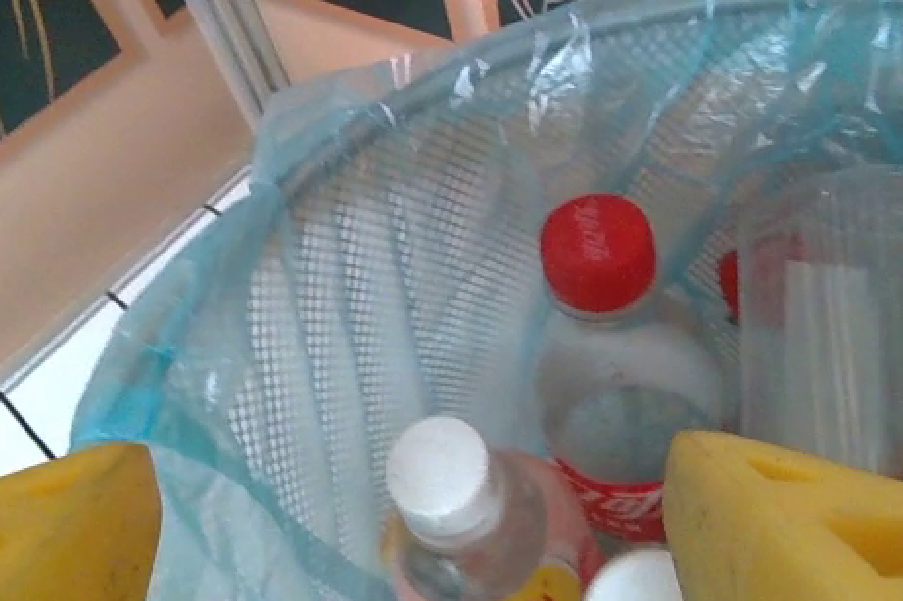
Query: From this view, does the white cap at x=439, y=478 appear wider than 5 centimeters?
Result: No
Query: Within the camera frame, is the bottle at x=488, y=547 situated up or down from the light-blue bag at x=361, y=300?
Result: down
Query: If the robot picked up the light-blue bag at x=361, y=300 and carried it over to the white cap at x=439, y=478, would it move up or down in the image?
Result: down
